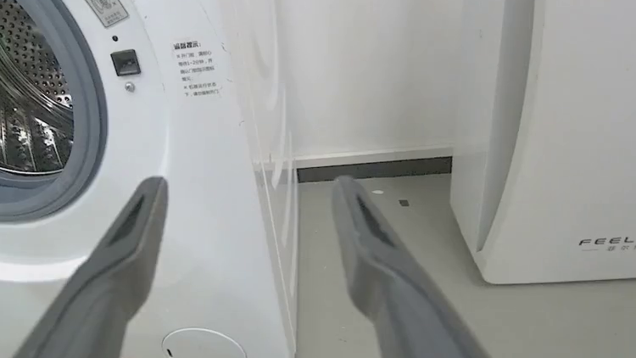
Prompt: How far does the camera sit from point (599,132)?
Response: 550 millimetres

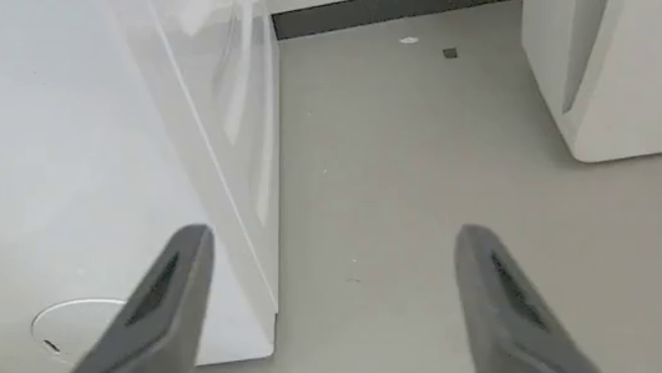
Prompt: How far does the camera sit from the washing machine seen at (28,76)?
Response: 292 millimetres

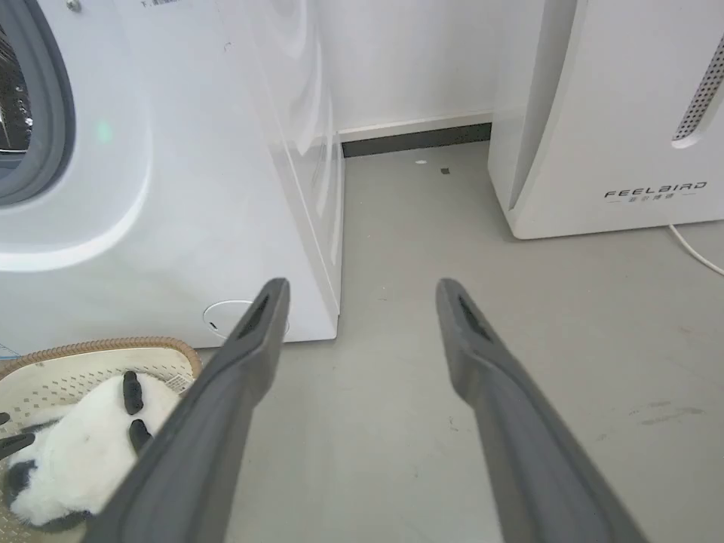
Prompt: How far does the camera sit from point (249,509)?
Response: 439 millimetres

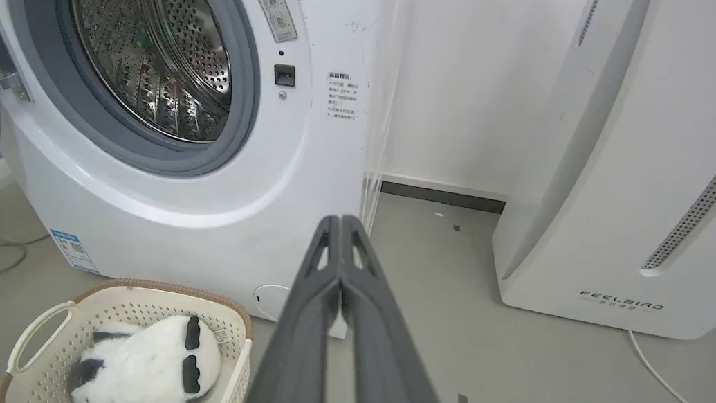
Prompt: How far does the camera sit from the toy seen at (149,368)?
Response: 447 millimetres

